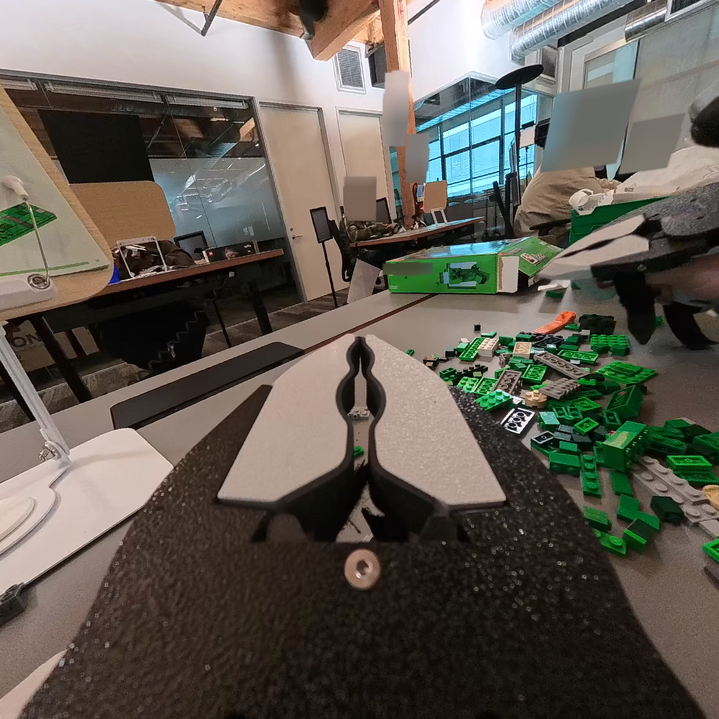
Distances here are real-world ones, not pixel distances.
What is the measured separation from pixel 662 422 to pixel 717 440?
31 millimetres

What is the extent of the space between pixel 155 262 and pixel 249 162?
9.713 ft

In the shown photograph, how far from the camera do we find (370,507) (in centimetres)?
19.1

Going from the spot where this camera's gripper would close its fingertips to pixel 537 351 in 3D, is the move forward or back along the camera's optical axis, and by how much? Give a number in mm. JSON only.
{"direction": "forward", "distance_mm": 184}

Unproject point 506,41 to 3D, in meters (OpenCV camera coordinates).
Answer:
(2.034, -4.407, 4.174)

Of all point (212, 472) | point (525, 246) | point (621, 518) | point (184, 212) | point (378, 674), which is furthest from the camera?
point (184, 212)

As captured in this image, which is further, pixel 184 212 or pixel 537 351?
pixel 184 212

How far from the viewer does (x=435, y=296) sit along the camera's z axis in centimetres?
64.3

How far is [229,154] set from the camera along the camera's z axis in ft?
11.369

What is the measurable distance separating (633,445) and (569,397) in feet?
0.257

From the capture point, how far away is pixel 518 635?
1.69 inches

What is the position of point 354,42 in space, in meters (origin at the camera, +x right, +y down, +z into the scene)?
(-0.064, -4.323, 4.109)

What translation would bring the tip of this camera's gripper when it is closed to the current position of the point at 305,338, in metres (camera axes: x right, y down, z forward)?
(-0.097, -0.029, 0.396)

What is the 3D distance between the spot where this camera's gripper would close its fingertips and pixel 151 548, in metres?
0.106

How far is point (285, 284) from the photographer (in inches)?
169.28

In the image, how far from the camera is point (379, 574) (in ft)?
0.163

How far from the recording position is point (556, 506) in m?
0.063

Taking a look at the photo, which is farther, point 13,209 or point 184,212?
point 184,212

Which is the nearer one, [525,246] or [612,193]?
[612,193]

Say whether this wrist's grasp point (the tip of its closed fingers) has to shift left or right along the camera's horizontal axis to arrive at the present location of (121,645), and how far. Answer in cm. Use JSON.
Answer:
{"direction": "left", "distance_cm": 3.3}

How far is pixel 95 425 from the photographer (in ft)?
1.198

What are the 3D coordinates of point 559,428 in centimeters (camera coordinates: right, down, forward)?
(14.3, 4.9, 21.6)

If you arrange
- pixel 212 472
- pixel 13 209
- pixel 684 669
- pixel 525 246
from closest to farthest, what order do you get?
1. pixel 212 472
2. pixel 684 669
3. pixel 13 209
4. pixel 525 246

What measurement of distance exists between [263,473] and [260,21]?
499.9 cm

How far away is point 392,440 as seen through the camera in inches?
3.06

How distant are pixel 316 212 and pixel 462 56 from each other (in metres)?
3.171

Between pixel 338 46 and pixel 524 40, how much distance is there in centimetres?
261.5
